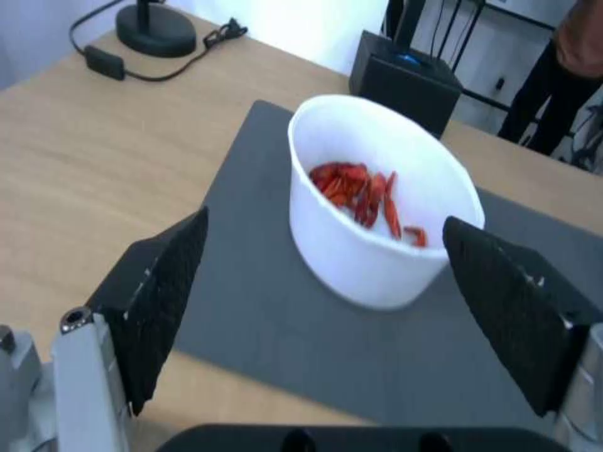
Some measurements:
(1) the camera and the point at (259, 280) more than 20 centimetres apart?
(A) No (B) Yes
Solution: (B) Yes
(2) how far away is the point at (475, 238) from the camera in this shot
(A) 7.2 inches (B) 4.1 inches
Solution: (B) 4.1 inches
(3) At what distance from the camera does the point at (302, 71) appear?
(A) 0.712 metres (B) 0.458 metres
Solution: (A) 0.712 metres
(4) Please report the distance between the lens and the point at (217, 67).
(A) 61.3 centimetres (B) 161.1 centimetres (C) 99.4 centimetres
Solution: (A) 61.3 centimetres
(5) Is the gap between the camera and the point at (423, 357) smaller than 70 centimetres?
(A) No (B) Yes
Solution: (B) Yes
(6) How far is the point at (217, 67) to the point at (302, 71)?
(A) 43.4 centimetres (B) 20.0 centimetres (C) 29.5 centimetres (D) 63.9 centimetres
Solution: (B) 20.0 centimetres
